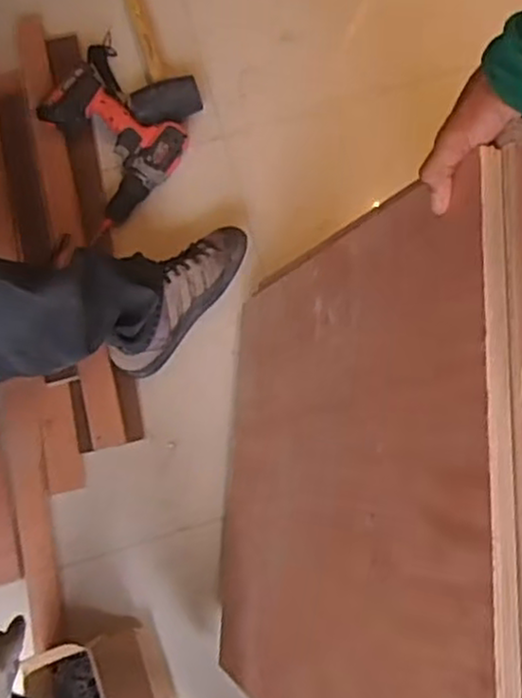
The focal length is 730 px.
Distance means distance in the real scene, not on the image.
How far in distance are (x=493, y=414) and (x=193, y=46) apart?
94.3cm

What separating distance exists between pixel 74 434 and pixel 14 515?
13.8 cm

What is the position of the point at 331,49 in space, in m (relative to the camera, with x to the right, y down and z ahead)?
(0.123, -0.521, 1.215)

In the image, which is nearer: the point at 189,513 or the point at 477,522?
the point at 477,522

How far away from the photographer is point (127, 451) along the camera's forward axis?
3.726 feet

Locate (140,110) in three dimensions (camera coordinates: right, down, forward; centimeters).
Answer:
(-19.9, -39.5, 117.8)

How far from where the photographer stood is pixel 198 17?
3.976ft

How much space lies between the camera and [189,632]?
109.3cm

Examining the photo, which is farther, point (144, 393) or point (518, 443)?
point (144, 393)

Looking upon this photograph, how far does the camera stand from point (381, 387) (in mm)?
642

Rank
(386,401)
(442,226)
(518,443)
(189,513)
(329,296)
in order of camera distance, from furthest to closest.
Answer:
(189,513), (329,296), (386,401), (442,226), (518,443)

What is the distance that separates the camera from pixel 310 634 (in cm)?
74.4

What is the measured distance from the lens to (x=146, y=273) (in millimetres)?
1053

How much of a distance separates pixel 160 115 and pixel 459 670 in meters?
0.954

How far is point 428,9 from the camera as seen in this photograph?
1.220 meters

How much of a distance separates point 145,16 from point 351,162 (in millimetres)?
439

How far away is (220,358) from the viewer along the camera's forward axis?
1175mm

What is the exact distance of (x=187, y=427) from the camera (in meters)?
1.156

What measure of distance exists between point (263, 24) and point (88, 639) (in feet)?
3.262

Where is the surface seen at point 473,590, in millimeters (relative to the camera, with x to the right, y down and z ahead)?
(138, 154, 494)

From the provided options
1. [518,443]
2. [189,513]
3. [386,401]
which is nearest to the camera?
[518,443]

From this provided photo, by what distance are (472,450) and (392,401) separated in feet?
0.379

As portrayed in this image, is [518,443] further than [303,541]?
No
